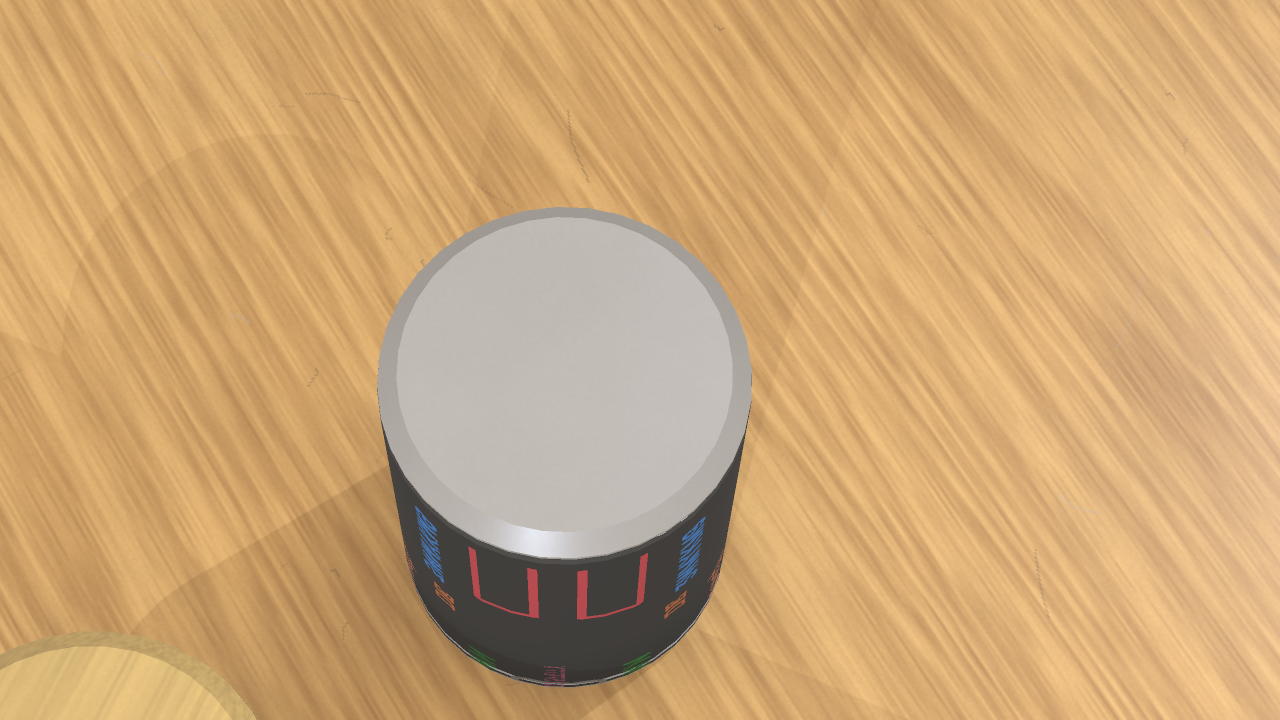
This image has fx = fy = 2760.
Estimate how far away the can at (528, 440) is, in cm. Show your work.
Real span ≈ 7.2 cm
Edges: (380, 413), (737, 478)
Apparent span = √((737 - 380)² + (478 - 413)²) = 363 px
Depth = focal length · real span / apparent span = 2760 · 7.2 / 363 = 54.7 cm
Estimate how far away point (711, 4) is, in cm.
69.5
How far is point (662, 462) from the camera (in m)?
0.535
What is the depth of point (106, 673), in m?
0.518
